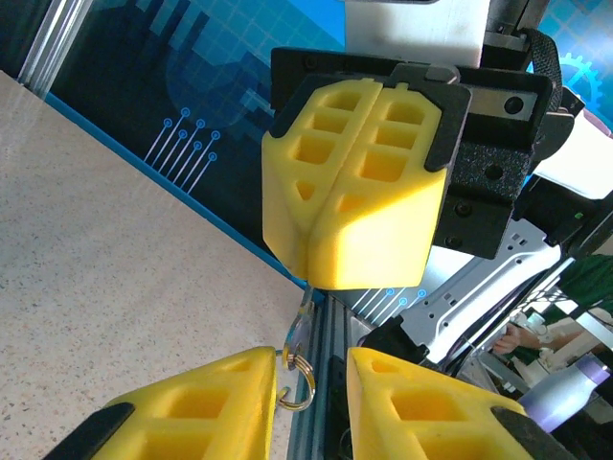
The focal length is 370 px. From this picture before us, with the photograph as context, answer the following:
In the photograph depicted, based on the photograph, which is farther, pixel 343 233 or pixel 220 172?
pixel 220 172

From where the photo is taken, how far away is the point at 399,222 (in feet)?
0.288

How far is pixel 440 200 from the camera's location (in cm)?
9.2

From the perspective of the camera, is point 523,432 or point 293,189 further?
point 293,189

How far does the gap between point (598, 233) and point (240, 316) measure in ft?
1.484

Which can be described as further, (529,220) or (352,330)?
(352,330)

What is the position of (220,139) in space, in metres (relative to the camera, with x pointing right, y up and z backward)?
(-0.170, 0.178, -0.739)

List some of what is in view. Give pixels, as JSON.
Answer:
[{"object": "key", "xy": [305, 309]}, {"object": "small wire ring", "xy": [303, 391]}]

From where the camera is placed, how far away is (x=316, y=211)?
8.6cm

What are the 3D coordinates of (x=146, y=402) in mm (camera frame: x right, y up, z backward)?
(-28, -30, -65)

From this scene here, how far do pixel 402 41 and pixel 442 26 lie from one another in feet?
0.048

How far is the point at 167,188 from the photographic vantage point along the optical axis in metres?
0.739

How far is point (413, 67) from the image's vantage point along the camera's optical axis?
0.122 metres

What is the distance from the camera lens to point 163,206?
648 mm

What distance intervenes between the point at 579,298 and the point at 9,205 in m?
0.943

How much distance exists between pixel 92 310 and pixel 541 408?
0.727m

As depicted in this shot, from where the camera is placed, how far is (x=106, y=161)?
2.121ft

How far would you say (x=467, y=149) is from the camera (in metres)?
0.135
